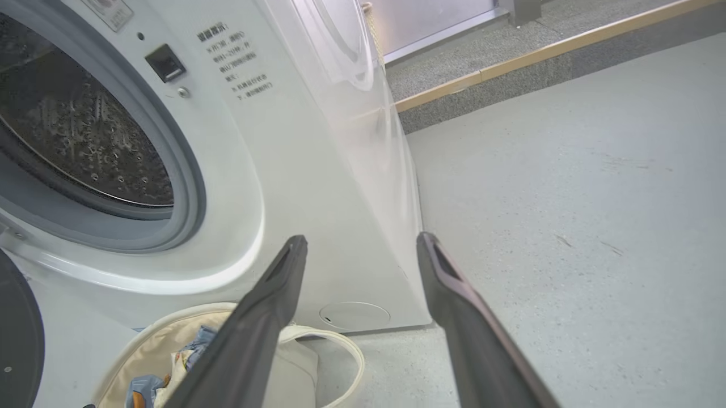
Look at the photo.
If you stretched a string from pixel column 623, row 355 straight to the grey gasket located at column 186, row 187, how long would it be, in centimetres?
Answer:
Approximately 57.2 centimetres
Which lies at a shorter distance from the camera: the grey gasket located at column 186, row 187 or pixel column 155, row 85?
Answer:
Pixel column 155, row 85
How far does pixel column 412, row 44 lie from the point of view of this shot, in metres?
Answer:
Approximately 1.077 metres
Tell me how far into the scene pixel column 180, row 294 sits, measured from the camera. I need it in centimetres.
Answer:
Approximately 42.7 centimetres
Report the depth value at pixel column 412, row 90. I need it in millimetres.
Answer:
Approximately 879 millimetres
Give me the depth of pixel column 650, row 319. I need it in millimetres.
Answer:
Approximately 360 millimetres
